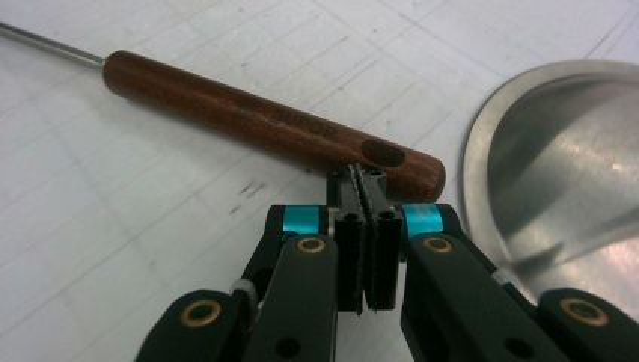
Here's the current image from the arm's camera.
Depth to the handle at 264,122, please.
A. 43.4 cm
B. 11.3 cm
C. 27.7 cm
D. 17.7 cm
B.
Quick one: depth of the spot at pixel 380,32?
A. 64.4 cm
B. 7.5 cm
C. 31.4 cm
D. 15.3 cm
D.
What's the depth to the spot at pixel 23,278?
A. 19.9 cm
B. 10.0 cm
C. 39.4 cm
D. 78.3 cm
B.
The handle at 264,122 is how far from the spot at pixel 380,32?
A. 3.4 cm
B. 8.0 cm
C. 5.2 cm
B.
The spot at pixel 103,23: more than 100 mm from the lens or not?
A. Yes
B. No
A.
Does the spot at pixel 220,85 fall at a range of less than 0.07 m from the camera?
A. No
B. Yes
A.
